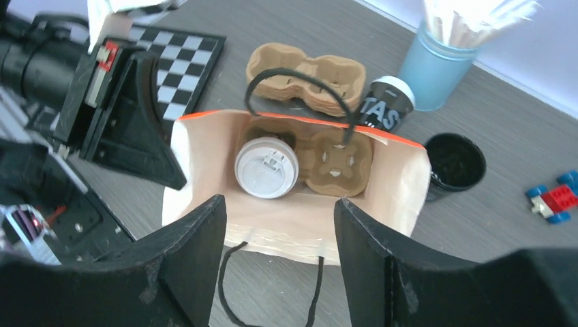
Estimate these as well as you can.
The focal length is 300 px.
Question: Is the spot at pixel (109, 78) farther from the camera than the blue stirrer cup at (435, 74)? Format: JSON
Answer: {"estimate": false}

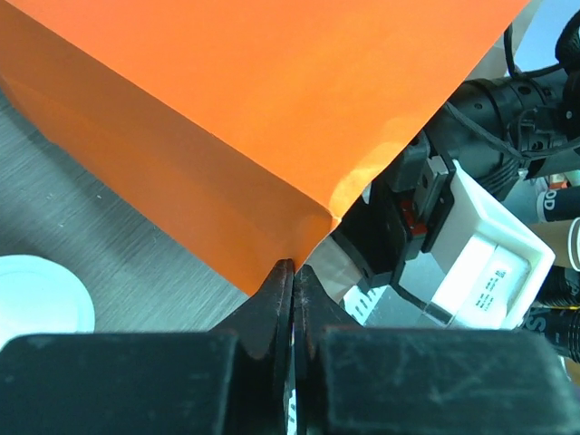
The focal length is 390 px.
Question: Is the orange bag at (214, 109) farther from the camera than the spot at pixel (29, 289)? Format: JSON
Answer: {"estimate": false}

